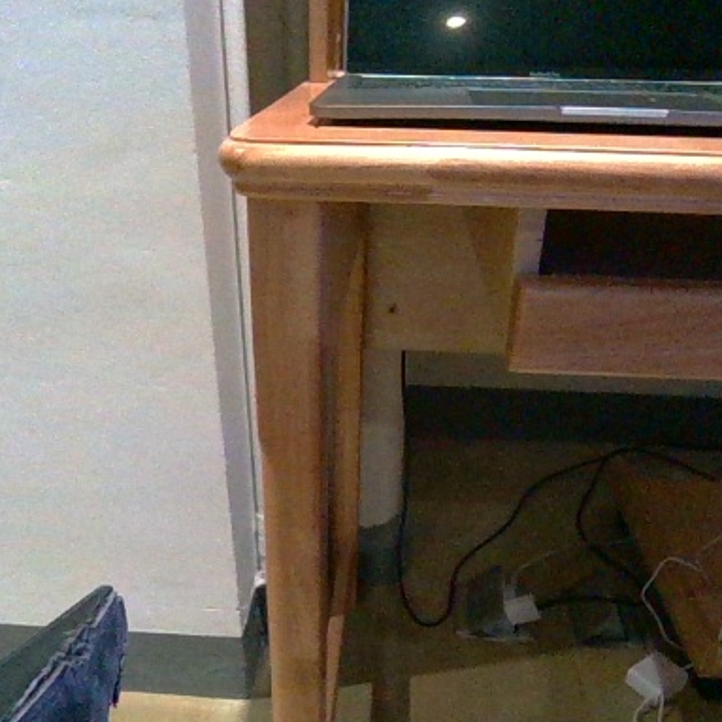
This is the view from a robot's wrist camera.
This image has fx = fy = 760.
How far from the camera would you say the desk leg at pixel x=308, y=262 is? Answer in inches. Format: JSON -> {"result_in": 14.7}
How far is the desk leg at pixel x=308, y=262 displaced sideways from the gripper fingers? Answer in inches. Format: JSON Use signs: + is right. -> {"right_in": -1.3}
